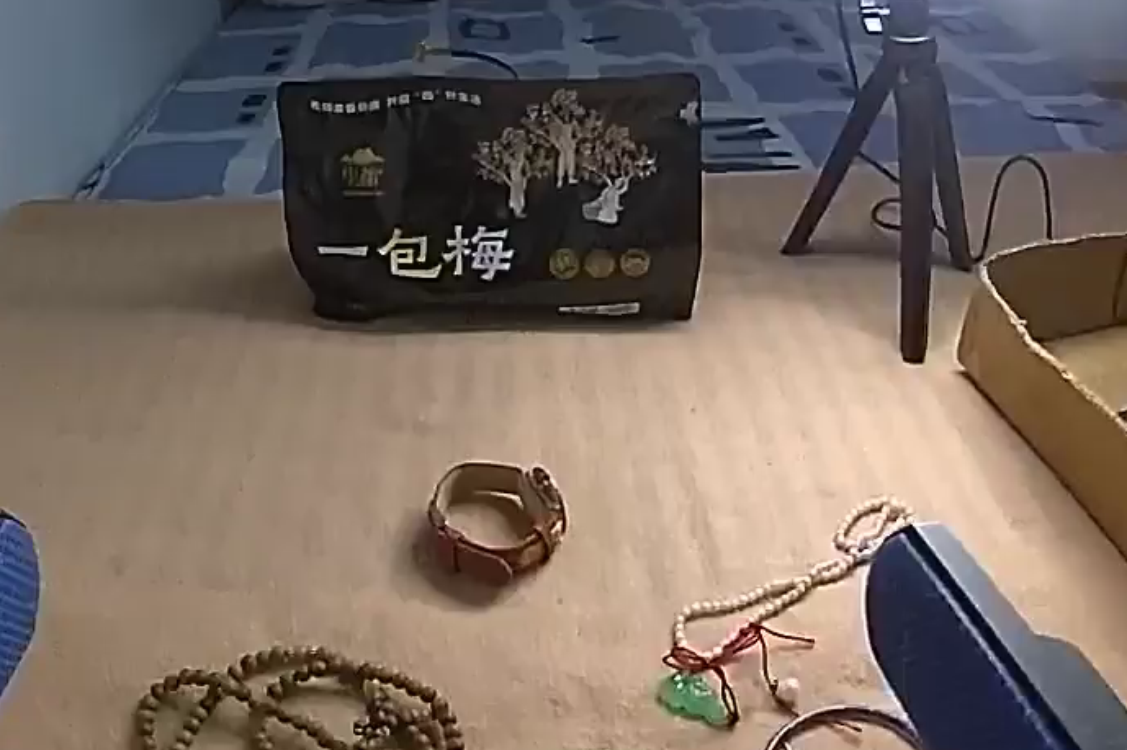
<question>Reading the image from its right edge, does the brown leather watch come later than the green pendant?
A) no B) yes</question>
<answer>B)</answer>
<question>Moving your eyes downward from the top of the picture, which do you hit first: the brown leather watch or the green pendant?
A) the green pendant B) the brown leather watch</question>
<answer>B)</answer>
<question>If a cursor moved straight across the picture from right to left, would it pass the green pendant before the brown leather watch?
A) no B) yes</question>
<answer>B)</answer>
